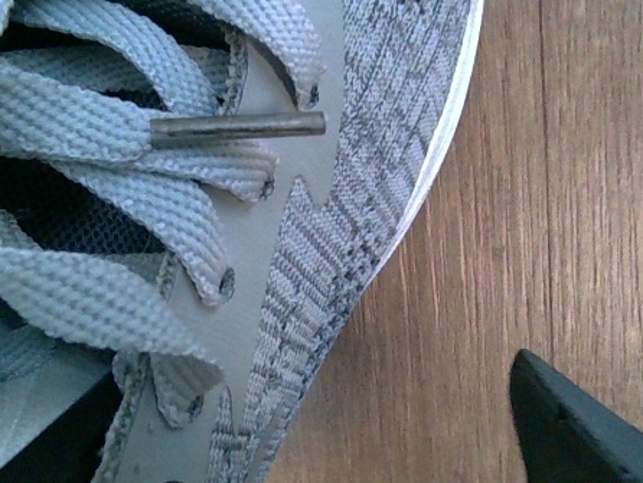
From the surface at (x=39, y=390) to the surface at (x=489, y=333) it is 11.1cm.
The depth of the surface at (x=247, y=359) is 8.1cm.
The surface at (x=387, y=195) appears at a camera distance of 10.6cm.
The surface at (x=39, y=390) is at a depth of 8.6cm.
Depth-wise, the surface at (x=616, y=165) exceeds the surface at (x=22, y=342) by 6.6cm.
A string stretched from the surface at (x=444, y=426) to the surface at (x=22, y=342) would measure 11.2cm.
